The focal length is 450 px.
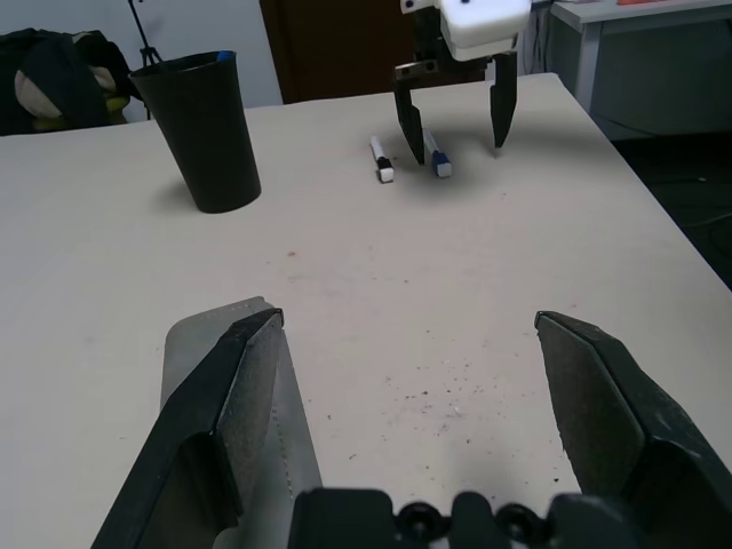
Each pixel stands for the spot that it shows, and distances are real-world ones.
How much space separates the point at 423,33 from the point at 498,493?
0.309 meters

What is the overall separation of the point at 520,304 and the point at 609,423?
15.7cm

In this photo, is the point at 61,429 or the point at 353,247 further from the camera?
the point at 353,247

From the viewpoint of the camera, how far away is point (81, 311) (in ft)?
0.958

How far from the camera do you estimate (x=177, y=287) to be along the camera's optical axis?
0.298m

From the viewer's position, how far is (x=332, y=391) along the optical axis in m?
0.207

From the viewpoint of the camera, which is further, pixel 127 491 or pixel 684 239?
pixel 684 239

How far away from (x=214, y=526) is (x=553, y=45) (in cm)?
186.1

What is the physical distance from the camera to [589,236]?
10.84 inches

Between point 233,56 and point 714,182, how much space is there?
6.107 ft

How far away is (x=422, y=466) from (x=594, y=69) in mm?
1376

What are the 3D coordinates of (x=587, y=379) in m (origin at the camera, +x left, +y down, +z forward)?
(-0.045, 0.021, 0.092)

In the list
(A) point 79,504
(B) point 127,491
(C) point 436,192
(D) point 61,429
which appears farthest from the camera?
(C) point 436,192

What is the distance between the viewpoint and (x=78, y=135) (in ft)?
2.309

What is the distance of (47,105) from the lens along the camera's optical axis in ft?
4.406

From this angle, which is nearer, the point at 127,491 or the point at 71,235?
the point at 127,491

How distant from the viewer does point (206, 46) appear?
2.104 meters

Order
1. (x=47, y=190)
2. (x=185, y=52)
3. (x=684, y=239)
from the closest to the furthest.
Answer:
(x=684, y=239) → (x=47, y=190) → (x=185, y=52)

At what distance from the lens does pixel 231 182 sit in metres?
0.372

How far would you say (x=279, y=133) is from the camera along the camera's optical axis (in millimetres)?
549

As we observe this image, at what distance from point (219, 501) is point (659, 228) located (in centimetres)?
28.7

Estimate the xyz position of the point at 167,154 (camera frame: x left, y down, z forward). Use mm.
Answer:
(248, -152, 547)

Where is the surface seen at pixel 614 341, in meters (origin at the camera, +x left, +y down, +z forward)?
(-0.052, 0.013, 0.094)
